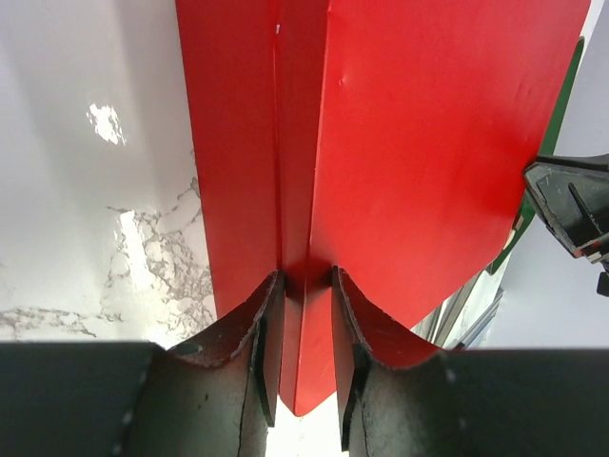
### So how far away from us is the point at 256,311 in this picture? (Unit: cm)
about 9.7 cm

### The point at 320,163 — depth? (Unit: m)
about 0.114 m

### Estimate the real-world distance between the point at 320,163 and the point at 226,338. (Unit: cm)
about 6.0 cm

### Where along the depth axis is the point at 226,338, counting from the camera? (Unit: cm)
about 8.0 cm

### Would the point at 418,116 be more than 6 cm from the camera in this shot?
yes

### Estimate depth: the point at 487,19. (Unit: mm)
about 152 mm

